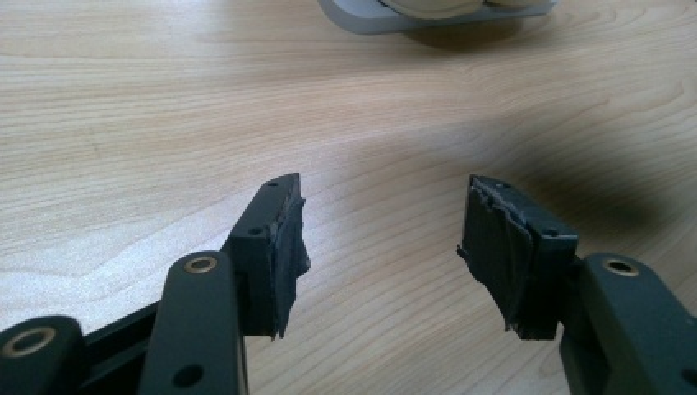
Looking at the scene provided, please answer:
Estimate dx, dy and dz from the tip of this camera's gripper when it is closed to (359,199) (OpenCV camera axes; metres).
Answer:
(-0.005, -0.001, 0.068)

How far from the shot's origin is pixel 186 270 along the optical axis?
7.1 cm

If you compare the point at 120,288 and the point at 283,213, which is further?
the point at 120,288

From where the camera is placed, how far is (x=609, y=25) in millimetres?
359

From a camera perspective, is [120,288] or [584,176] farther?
[584,176]

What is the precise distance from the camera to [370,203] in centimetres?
18.1

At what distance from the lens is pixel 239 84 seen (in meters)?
0.184

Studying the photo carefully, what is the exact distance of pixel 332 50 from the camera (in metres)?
0.216

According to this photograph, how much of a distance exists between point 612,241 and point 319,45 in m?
0.224

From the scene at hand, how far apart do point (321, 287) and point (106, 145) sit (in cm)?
10.9

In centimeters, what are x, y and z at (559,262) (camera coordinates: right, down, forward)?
(4.2, 1.3, 7.1)

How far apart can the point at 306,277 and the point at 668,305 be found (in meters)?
0.122

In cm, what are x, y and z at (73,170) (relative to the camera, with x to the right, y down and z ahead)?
(-11.0, -1.1, 14.2)

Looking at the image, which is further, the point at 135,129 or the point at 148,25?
the point at 148,25

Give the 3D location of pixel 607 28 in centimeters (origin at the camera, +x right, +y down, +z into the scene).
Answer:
(26.0, -17.0, 35.6)

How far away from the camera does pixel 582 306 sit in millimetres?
67

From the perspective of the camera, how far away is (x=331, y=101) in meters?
0.200

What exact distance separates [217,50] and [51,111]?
80 millimetres

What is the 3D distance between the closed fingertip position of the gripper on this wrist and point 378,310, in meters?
0.069

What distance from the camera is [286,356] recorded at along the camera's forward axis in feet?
0.459

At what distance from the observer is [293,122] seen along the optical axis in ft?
0.608

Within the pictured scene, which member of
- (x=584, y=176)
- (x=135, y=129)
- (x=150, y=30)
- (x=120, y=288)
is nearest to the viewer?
(x=120, y=288)

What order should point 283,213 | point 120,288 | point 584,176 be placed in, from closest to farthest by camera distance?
point 283,213 → point 120,288 → point 584,176

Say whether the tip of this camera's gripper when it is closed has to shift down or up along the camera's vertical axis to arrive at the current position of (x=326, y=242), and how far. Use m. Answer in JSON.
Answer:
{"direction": "down", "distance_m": 0.019}

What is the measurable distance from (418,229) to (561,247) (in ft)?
0.375

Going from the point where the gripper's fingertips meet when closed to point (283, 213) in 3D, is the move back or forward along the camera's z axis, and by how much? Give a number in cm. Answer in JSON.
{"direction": "back", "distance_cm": 2.4}

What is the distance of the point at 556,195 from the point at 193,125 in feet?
0.719
